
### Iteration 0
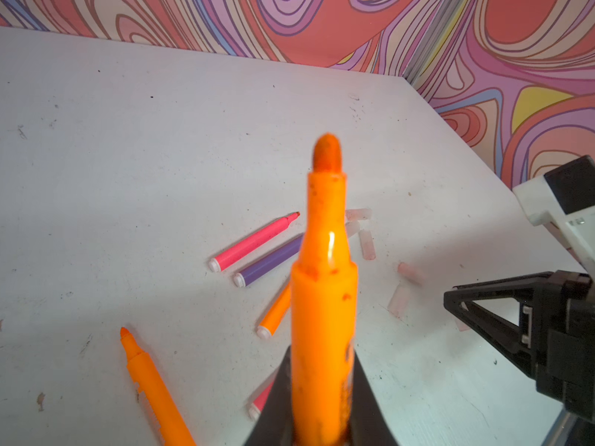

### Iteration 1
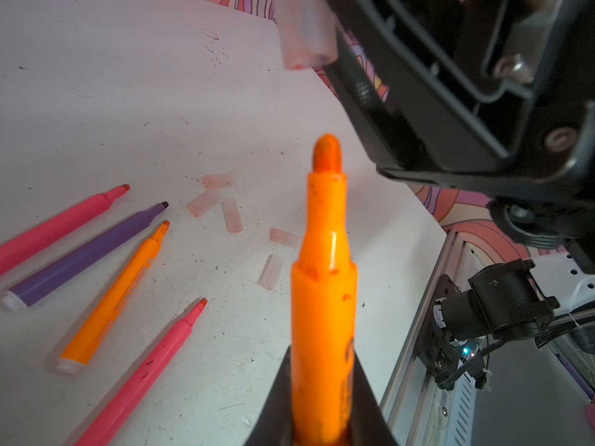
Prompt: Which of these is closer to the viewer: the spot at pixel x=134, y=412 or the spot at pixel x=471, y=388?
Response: The spot at pixel x=134, y=412

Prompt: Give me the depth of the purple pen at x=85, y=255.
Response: Approximately 20.5 cm

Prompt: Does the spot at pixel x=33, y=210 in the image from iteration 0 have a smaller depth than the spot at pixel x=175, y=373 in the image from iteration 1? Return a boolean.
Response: False

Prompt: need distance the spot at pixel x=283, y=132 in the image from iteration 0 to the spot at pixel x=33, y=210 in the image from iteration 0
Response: Approximately 30.5 cm

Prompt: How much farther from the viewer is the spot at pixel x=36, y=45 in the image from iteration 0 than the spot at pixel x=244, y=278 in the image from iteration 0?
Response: Approximately 11.7 cm

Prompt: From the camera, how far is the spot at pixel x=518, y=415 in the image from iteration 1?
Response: Approximately 38.1 cm

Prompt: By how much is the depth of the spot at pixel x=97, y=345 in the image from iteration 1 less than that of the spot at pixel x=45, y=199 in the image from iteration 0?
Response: 7.4 cm

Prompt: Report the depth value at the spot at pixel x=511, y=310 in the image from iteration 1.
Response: Approximately 28.8 cm

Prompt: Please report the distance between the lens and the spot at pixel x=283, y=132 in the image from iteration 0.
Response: Approximately 41.7 cm

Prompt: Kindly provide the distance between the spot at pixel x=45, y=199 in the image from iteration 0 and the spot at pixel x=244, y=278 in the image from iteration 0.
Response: Approximately 20.2 cm

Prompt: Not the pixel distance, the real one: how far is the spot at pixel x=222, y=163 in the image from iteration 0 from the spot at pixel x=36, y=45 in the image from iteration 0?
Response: Approximately 29.9 cm

